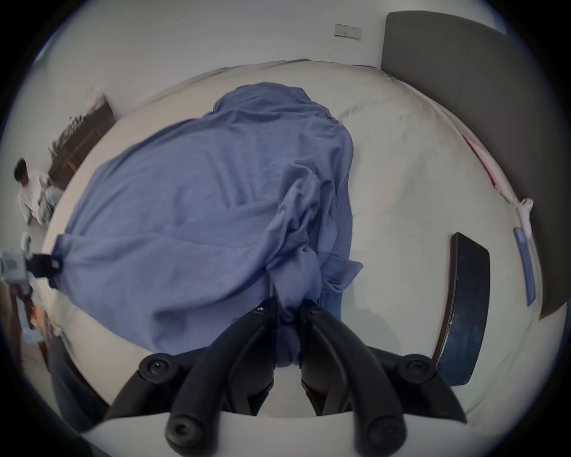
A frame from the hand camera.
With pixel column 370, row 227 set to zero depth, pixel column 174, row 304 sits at -2.8 centimeters.
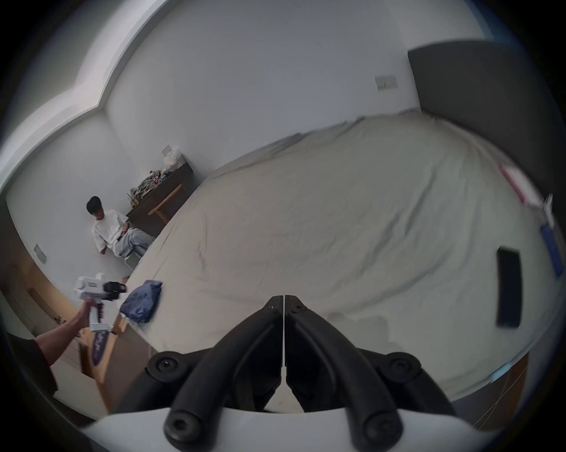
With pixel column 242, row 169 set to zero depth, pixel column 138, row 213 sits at 24.8 centimeters.
